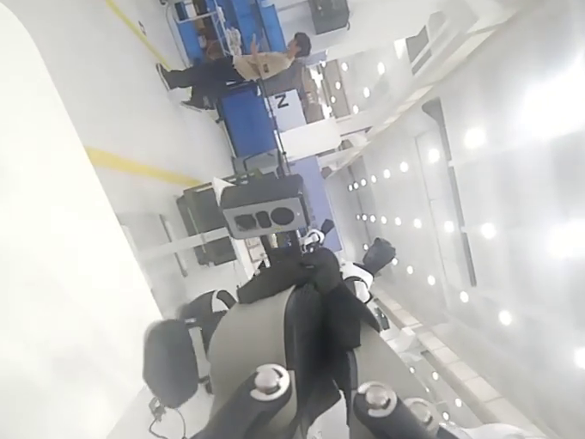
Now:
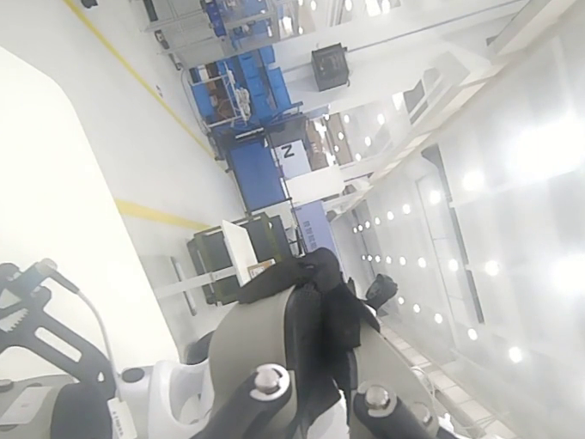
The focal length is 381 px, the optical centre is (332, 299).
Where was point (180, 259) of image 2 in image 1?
[170, 217]
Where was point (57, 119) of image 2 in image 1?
[13, 61]
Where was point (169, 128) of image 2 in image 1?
[152, 72]
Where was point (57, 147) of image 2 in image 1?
[16, 96]
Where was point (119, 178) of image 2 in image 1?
[99, 128]
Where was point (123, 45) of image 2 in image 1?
out of view
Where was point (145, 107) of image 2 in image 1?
[125, 47]
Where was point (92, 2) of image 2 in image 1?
out of view
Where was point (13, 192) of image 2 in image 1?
out of view
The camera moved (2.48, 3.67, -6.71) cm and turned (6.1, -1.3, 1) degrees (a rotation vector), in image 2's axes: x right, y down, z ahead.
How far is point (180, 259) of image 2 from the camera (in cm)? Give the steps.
In image 1: (170, 217)
Lens distortion: small
Corrected for the turn = (170, 217) rotated by (-6.1, 1.3, -1) degrees = (182, 262)
Disparity in y = 262 - 259 = 3 px, too small to triangulate
Estimated depth: about 299.6 cm
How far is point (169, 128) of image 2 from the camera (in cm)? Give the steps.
In image 1: (152, 72)
Lens distortion: small
Corrected for the turn = (152, 72) rotated by (-6.1, 1.3, -1) degrees = (168, 129)
Disparity in x = 168 - 169 = -1 px, too small to triangulate
Estimated depth: about 393.9 cm
